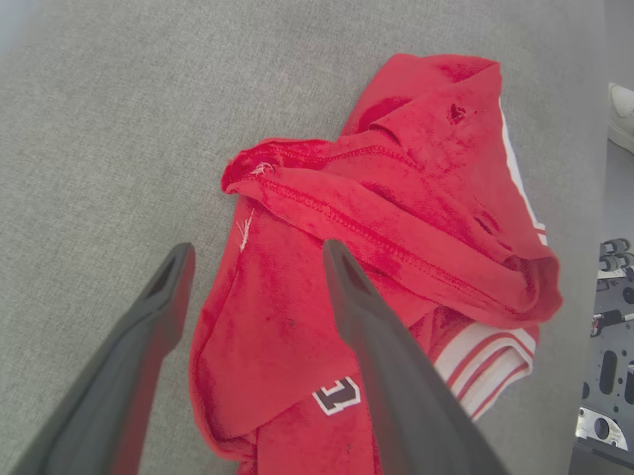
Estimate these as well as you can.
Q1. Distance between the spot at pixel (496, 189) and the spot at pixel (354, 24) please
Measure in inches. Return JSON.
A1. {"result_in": 6.6}

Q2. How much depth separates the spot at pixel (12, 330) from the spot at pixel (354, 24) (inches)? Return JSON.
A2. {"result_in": 3.5}

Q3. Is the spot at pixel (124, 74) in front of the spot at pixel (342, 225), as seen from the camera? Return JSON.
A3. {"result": false}

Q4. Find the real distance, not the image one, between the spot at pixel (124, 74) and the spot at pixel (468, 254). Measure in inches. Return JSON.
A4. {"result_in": 9.9}

